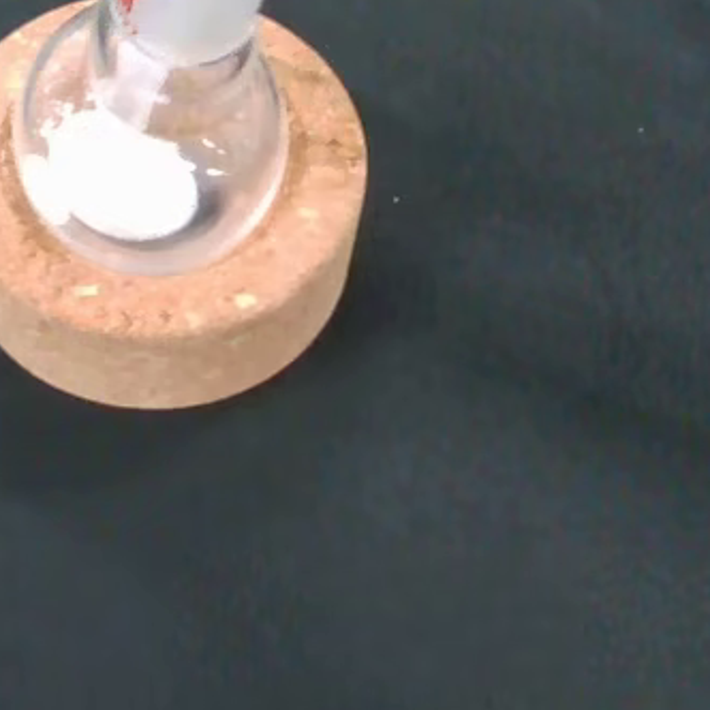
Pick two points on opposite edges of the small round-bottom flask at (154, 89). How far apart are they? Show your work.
Real size ≈ 4.6 cm
Endpoints: (44, 47), (285, 140)
Size in pixels = √((285 - 44)² + (140 - 47)²) = 258 px
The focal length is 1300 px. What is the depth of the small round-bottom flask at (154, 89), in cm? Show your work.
Depth = focal length · real size / size in pixels = 1300 · 4.6 / 258 = 23.2 cm
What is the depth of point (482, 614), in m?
0.23
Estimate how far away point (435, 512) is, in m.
0.24
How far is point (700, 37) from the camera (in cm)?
29.0
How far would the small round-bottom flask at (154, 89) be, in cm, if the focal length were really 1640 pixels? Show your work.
Depth = focal length · real size / size in pixels = 1640 · 4.6 / 258 = 29.2 cm
